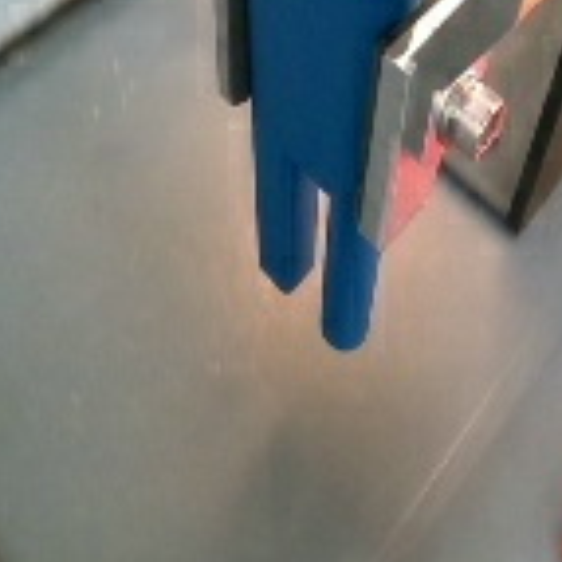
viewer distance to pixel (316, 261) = 252 millimetres
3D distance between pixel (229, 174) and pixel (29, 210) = 88 millimetres
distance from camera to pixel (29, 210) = 267 millimetres
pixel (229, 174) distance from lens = 273 millimetres
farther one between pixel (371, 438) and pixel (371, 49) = pixel (371, 438)
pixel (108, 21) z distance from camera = 319 millimetres
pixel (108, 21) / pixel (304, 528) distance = 222 millimetres
